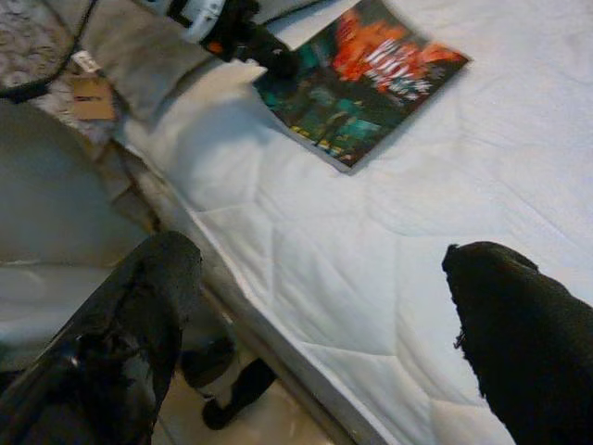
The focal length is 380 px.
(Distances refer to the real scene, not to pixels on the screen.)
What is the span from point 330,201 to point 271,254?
2.93 inches

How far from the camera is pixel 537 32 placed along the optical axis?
0.444 metres

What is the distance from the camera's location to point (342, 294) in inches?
12.36

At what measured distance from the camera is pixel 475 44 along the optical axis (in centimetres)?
44.5

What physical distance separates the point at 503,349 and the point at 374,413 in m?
0.259

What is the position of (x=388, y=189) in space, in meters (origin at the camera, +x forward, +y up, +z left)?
(0.341, 0.028, -0.083)

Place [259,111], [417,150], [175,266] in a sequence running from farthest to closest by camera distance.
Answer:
[259,111]
[417,150]
[175,266]

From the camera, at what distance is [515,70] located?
407mm

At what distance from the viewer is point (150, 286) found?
0.076m

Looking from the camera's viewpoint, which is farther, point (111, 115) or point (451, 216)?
point (111, 115)

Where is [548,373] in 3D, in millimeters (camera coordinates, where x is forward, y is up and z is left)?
(64, -26, -43)

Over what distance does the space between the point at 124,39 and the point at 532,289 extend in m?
0.464

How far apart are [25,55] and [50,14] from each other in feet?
0.180

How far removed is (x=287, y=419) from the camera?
0.831m

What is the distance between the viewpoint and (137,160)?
51.5cm

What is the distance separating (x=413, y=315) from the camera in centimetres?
28.4

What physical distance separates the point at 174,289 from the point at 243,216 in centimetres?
30.0

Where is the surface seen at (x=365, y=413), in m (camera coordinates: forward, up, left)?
(0.307, -0.158, -0.056)

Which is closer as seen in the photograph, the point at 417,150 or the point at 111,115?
the point at 417,150

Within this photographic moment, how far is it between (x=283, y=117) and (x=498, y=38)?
27.9cm

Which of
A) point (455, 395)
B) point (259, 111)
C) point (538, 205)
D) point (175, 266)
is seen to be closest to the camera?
point (175, 266)

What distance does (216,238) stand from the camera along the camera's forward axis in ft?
1.332
